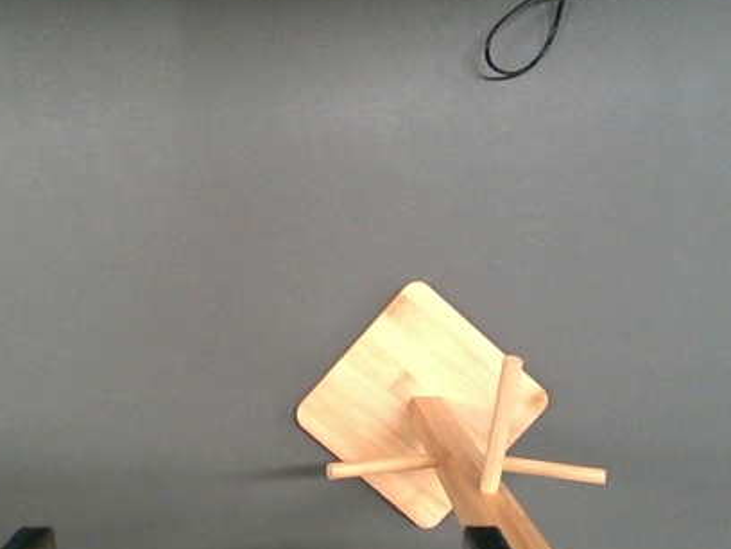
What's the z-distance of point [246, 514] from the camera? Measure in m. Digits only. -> 0.602
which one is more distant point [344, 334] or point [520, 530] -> point [344, 334]
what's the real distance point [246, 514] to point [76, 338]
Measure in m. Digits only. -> 0.216
